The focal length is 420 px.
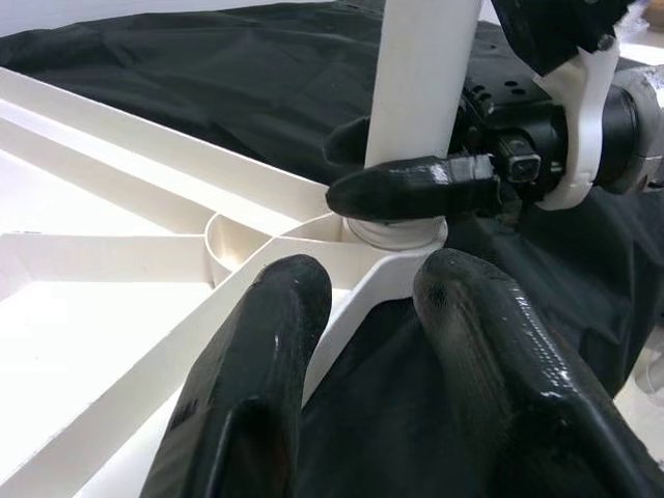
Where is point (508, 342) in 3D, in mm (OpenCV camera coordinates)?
(26, 14, 61)

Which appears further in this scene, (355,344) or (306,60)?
(306,60)

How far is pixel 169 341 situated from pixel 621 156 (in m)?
0.203

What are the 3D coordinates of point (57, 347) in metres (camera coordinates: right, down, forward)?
(-0.115, 0.041, 0.176)

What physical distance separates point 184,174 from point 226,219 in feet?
0.162

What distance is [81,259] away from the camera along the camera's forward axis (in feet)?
0.637

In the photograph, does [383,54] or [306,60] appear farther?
[306,60]

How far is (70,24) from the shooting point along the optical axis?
464 millimetres

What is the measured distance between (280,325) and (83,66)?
41.9 cm

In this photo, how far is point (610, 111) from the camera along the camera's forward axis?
18.1 cm

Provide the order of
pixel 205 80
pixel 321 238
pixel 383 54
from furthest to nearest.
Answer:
pixel 205 80 > pixel 321 238 > pixel 383 54

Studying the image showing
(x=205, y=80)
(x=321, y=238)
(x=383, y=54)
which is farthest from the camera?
(x=205, y=80)

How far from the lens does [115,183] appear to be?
0.788ft

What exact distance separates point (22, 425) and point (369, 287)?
5.41 inches

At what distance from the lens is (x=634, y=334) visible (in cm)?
21.3

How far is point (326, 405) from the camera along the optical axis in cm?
16.0

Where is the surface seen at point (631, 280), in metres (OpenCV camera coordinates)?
(0.157, 0.016, 0.221)

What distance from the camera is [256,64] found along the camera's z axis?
1.298ft

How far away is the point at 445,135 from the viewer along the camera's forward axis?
0.527 feet

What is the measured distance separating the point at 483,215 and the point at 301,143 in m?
0.154

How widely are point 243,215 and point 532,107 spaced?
0.140 metres

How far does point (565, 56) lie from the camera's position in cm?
15.9
